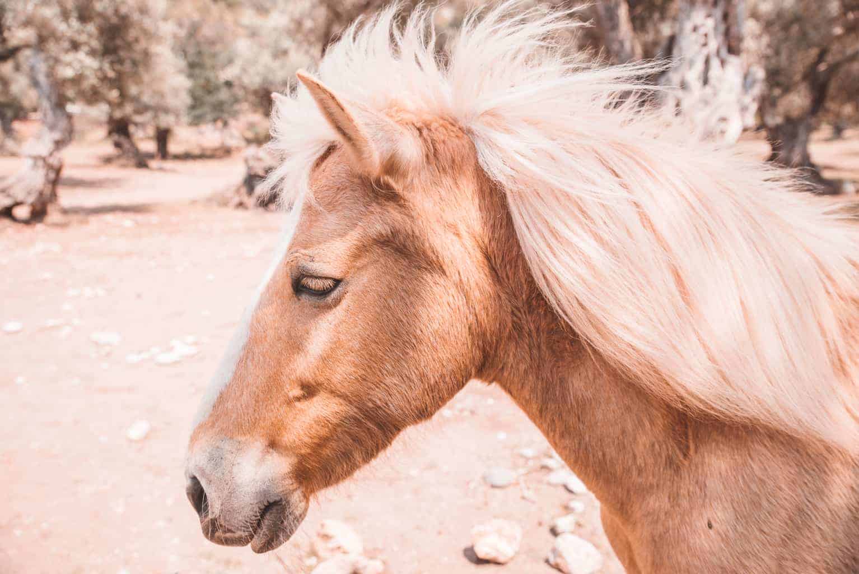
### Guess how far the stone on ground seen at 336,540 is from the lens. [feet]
4.4 feet

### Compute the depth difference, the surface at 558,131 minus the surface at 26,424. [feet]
-3.6 feet

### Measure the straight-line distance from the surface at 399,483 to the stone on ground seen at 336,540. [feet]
0.9 feet

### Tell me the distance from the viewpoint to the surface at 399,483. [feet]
5.2 feet

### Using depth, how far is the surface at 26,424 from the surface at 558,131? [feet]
5.6 feet

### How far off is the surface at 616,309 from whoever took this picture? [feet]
2.3 feet

